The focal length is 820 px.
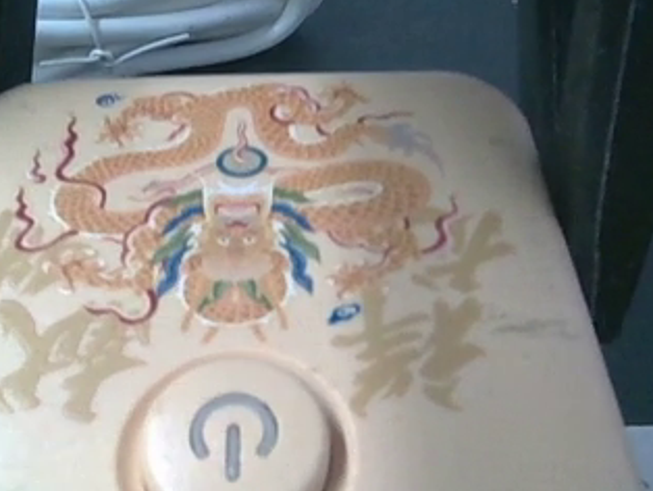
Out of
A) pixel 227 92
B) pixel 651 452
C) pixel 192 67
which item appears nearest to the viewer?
pixel 227 92

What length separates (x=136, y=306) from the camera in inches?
2.48

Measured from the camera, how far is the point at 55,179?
0.236ft

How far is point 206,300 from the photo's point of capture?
0.064 m

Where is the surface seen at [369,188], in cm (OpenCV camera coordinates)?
(0.4, -0.5, 7.3)

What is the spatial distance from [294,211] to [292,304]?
10 mm

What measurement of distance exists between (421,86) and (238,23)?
0.177 meters

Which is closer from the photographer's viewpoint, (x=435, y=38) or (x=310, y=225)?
(x=310, y=225)

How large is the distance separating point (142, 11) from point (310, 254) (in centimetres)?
18.3

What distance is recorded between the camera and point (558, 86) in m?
0.081

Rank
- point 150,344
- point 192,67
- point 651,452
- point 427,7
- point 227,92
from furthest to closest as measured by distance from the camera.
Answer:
point 427,7, point 192,67, point 651,452, point 227,92, point 150,344

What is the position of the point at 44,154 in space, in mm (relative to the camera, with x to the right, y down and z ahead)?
(-26, -8, 74)

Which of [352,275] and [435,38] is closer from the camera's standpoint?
[352,275]

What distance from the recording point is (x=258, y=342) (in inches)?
2.42

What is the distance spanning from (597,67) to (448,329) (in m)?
0.026

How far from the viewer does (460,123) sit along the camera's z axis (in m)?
0.080

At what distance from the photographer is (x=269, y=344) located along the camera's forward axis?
6.1cm

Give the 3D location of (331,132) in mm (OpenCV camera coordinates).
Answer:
(0, -11, 78)

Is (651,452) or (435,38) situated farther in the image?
(435,38)

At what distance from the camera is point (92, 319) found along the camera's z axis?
0.062 metres

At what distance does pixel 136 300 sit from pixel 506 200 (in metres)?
0.033

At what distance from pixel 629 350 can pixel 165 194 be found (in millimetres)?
135

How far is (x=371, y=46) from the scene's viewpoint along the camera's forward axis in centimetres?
26.7
